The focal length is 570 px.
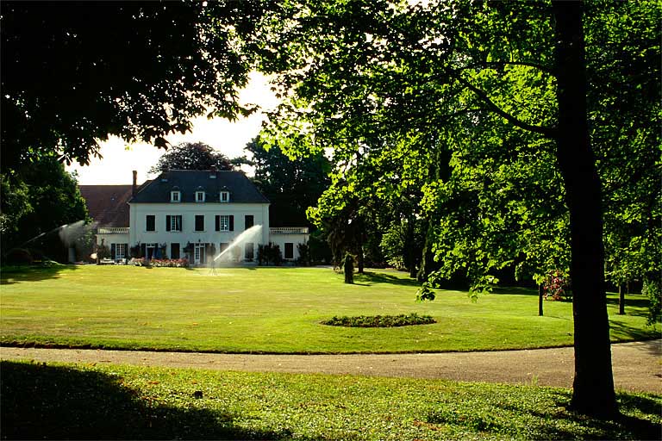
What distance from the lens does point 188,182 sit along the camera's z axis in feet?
217

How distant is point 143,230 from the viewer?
64375 mm

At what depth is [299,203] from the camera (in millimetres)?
78500

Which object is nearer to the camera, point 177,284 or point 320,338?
point 320,338

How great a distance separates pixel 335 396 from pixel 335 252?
102 ft

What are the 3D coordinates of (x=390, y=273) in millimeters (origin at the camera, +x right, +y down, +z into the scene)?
(5371, 4822, 52250)

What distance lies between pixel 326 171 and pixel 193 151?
69313mm

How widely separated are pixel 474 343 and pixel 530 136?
7048mm

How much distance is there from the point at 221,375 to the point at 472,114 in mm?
6265

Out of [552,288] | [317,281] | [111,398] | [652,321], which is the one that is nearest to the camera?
[111,398]

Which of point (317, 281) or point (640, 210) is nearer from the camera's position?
point (640, 210)

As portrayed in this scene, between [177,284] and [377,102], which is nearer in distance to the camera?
[377,102]

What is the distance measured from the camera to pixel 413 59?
27.6 ft

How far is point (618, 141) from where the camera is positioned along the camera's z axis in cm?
966

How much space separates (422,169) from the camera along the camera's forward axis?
10078 mm

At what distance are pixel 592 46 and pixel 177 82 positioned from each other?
264 inches

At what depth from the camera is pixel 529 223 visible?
1003 centimetres

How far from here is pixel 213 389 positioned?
845 centimetres

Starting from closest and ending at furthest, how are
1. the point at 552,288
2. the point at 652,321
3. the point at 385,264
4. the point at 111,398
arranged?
the point at 111,398 < the point at 652,321 < the point at 552,288 < the point at 385,264

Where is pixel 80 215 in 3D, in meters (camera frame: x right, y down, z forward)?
(-25.44, -0.48, 58.34)

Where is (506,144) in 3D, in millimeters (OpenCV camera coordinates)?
(2925, -1272, 9578)

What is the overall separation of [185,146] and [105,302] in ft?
184

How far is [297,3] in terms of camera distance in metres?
9.33
